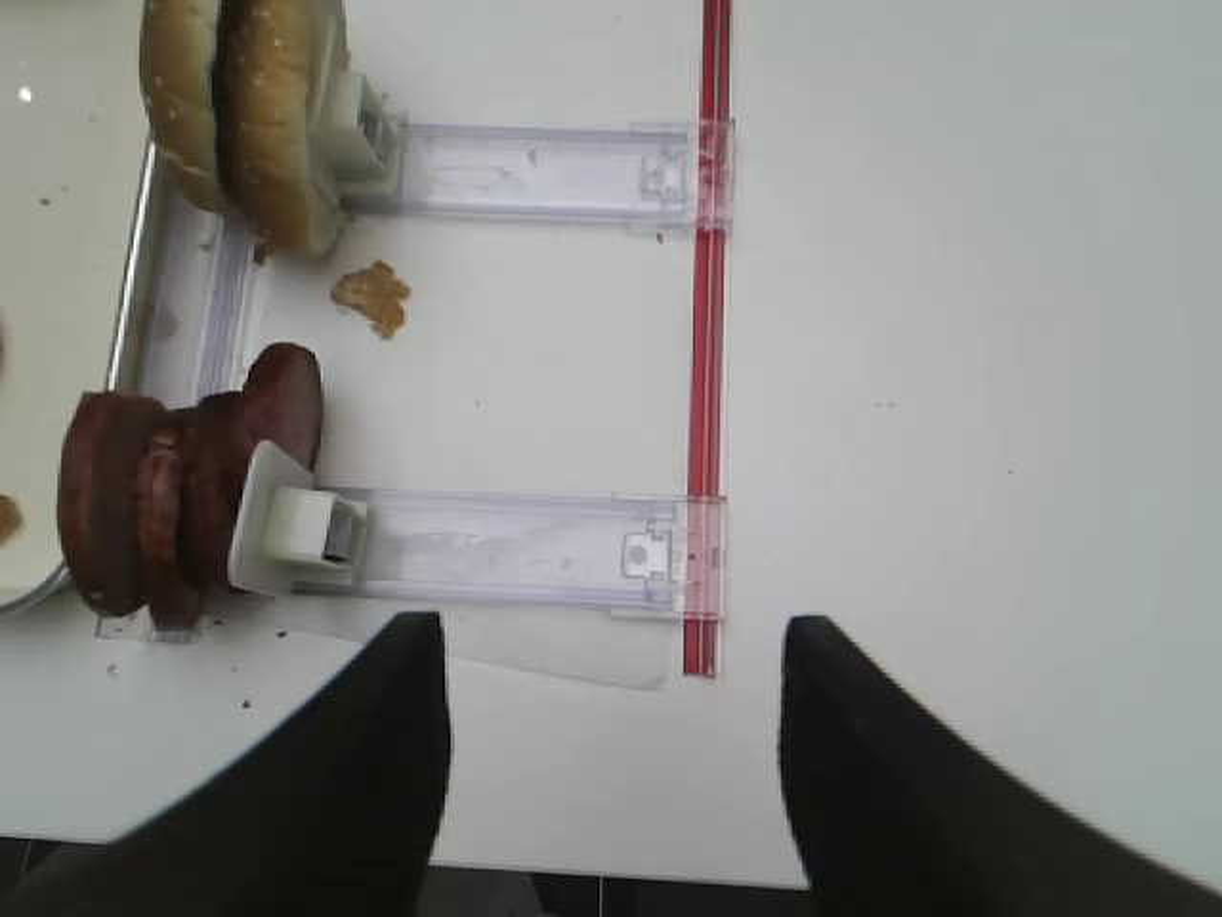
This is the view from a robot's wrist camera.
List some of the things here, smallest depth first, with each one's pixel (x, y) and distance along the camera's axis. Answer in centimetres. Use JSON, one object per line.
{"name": "brown burger bun", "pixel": [178, 41], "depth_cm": 23.6}
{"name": "brown burger bun", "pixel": [283, 188], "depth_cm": 26.5}
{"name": "white plastic pusher", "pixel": [638, 556], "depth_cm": 29.5}
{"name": "brown food crumb", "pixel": [10, 514], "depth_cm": 29.9}
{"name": "metal tray", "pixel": [134, 304], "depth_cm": 30.3}
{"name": "red strip", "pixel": [709, 287], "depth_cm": 31.6}
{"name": "brown food crumb", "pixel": [375, 291], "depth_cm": 31.7}
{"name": "white plastic pusher", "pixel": [644, 176], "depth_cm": 32.6}

